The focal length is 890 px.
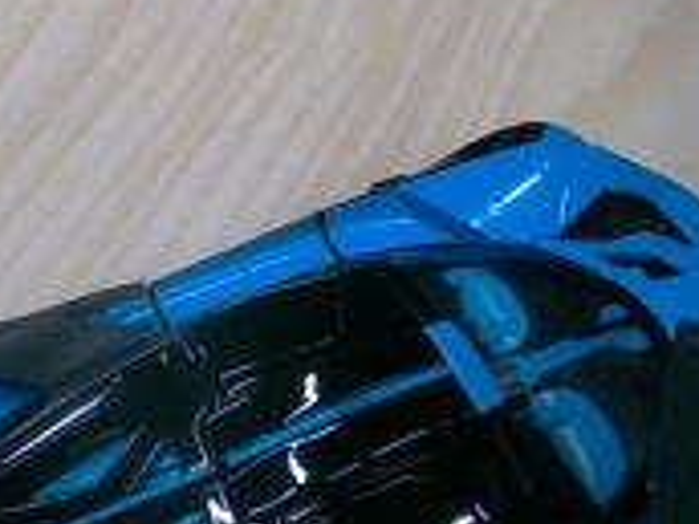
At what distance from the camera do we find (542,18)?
0.189 meters

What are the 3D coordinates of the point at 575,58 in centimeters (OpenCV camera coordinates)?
(4.2, -3.9, 18.4)

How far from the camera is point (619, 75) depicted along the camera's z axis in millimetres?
183

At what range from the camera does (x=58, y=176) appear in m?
0.149

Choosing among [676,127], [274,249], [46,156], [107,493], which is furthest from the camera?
[676,127]

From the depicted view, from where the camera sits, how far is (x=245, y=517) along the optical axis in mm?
91

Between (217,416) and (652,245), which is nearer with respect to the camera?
(217,416)

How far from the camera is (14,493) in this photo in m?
0.090

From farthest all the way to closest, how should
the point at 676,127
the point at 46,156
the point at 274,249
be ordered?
1. the point at 676,127
2. the point at 46,156
3. the point at 274,249

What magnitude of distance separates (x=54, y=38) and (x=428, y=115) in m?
0.073

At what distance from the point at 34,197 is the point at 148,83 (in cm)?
3.3

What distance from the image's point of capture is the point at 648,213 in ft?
0.434

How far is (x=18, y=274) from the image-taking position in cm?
13.7

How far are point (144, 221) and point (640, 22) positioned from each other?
0.359ft

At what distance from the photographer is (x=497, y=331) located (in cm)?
11.3

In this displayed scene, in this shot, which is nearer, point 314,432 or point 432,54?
point 314,432

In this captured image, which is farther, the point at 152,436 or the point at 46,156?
the point at 46,156

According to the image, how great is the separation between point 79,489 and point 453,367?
4.4 centimetres

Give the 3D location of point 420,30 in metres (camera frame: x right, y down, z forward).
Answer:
(0.013, -0.046, 0.183)

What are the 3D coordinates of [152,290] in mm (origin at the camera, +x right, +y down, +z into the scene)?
(-25, 4, 110)

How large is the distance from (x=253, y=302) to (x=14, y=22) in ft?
0.322

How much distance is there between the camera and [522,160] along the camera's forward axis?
0.130 metres

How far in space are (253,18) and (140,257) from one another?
6.2 cm
